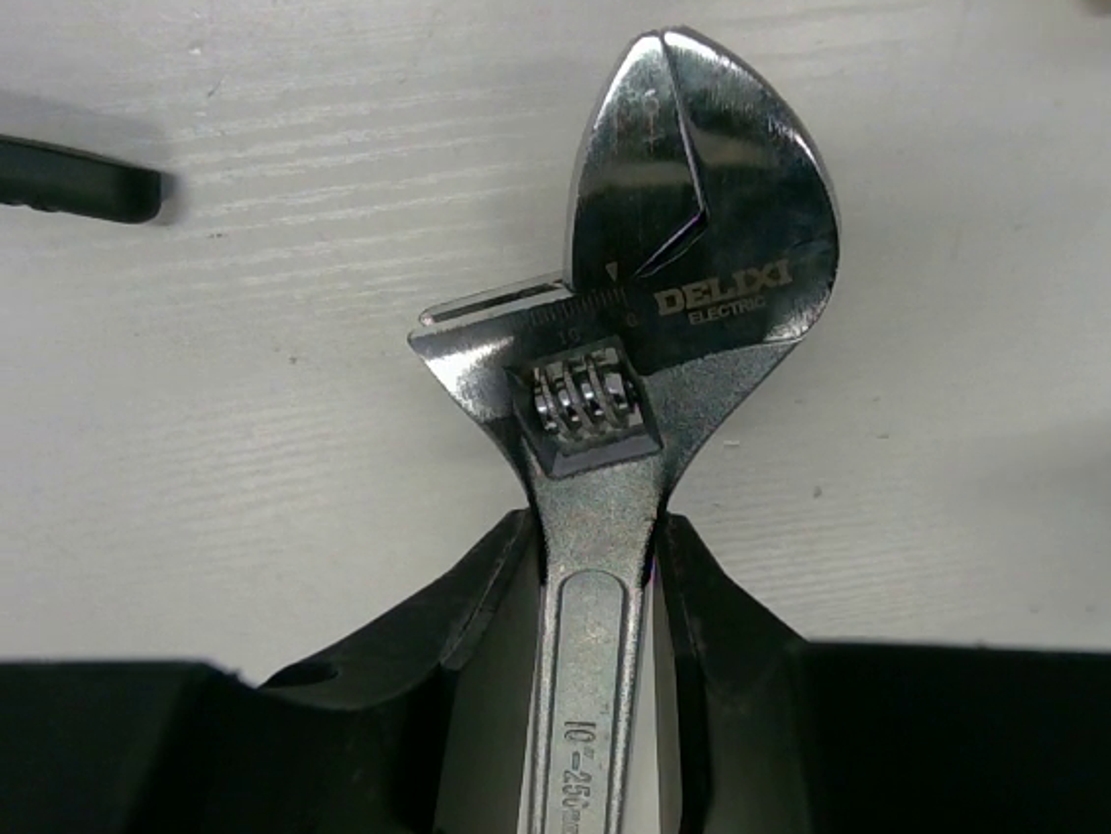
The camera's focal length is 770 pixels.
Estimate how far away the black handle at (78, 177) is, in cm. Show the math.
Physical size ≈ 1.0 cm
Opposite edges: (73, 213), (83, 153)
Apparent size = √((83 - 73)² + (213 - 153)²) = 61 px
Depth = focal length × physical size / apparent size = 770 × 1.0 / 61 = 12.6 cm
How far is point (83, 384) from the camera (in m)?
0.148
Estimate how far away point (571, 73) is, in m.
0.136
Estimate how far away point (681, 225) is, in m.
0.108
